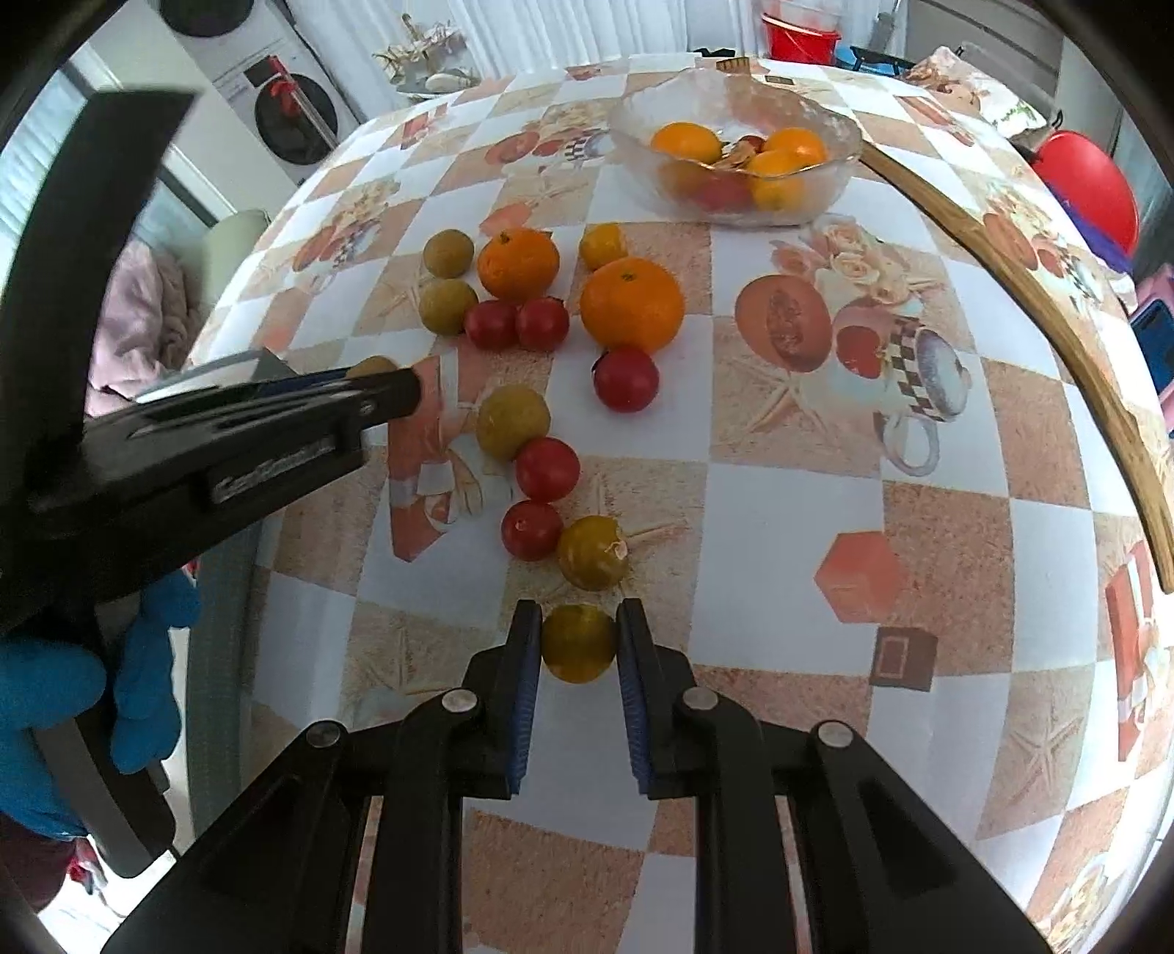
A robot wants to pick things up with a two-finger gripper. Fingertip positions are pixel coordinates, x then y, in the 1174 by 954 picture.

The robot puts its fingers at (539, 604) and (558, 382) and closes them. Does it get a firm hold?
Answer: Yes

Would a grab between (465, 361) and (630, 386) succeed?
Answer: No

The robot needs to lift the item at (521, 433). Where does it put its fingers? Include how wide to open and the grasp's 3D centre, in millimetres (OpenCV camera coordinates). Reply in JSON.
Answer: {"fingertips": [[545, 608], [548, 385]], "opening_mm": 83, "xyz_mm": [-10, -5, 155]}

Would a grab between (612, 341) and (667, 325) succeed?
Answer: No

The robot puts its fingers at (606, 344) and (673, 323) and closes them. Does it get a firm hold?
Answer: No

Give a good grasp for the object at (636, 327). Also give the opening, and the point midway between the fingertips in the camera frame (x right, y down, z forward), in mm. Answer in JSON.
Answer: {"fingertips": [[564, 358], [713, 312]], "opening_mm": 61, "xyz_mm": [25, -64, 163]}

